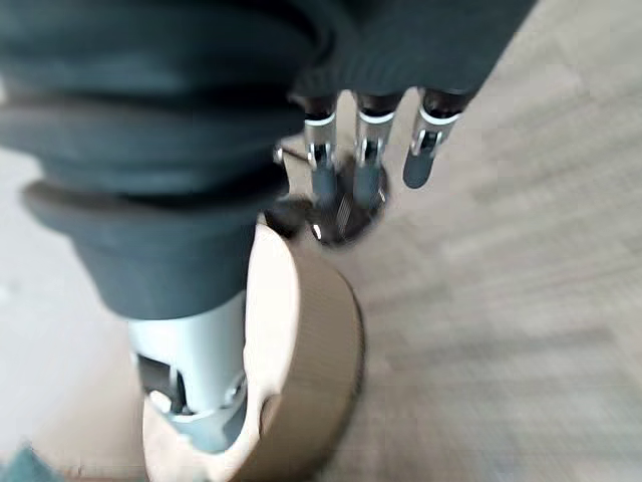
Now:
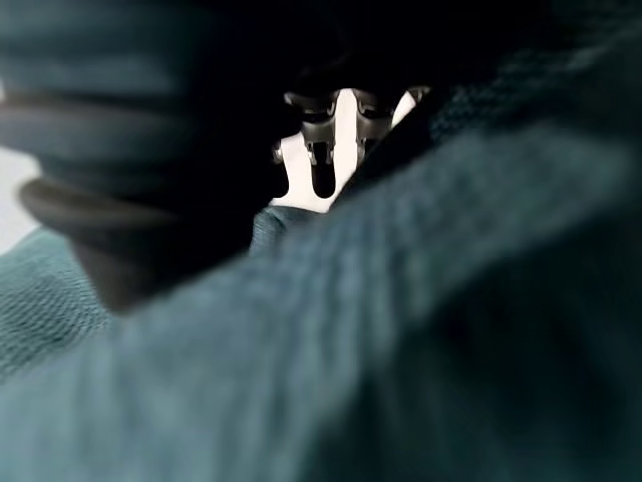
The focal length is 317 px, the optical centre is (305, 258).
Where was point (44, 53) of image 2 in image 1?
on the gripper
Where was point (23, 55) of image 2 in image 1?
on the gripper
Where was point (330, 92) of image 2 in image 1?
on the gripper
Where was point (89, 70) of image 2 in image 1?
on the gripper
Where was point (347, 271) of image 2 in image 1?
out of view
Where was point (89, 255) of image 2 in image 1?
on the gripper
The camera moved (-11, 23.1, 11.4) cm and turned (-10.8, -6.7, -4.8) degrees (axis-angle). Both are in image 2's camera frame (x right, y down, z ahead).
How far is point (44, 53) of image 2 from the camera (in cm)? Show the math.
Same point in image 1: it moves with the camera, so can't triangulate
Depth by eye ≈ 4.5 cm
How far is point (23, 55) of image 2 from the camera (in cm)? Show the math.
Same point in image 1: it moves with the camera, so can't triangulate
Depth by eye ≈ 4.6 cm
